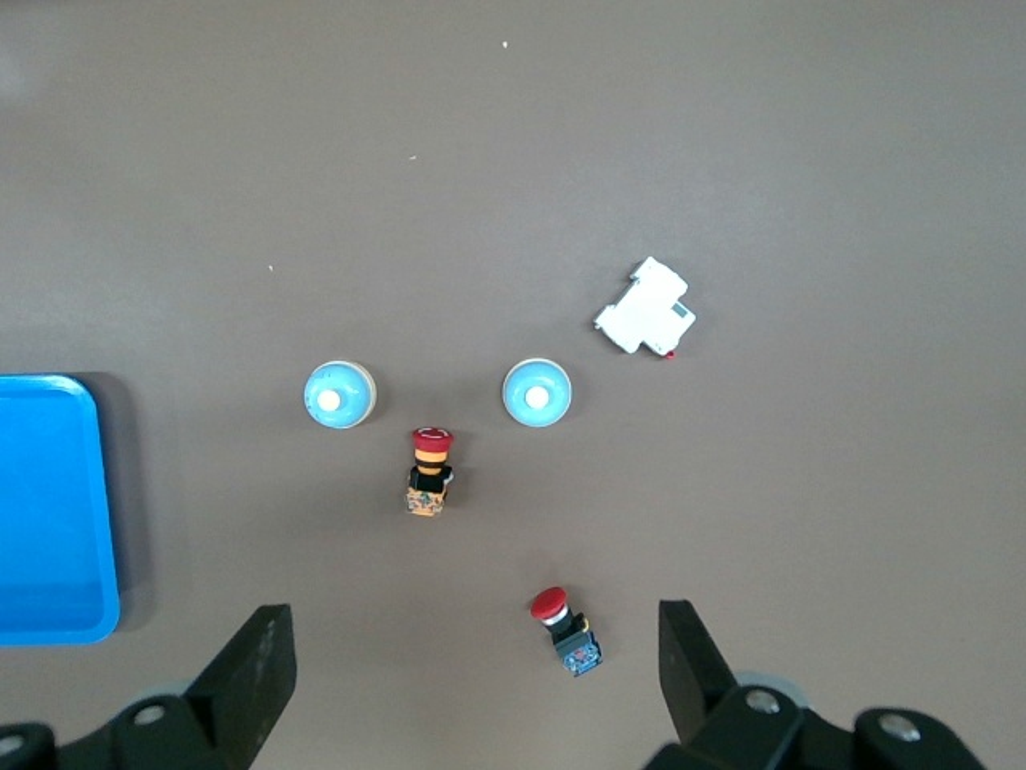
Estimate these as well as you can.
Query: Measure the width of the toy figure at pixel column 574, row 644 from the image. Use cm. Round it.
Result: 4 cm
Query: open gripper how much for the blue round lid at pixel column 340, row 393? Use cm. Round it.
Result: 6 cm
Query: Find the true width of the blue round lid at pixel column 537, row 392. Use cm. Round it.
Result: 6 cm
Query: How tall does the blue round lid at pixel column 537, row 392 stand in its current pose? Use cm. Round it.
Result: 4 cm
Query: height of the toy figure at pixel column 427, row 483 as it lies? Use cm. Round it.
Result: 3 cm
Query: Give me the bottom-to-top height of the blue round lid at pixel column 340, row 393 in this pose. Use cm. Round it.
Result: 4 cm
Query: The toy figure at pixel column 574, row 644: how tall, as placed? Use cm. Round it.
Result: 3 cm
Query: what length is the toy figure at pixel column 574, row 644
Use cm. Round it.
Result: 8 cm
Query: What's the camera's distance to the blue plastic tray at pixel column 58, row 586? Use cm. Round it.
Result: 62 cm
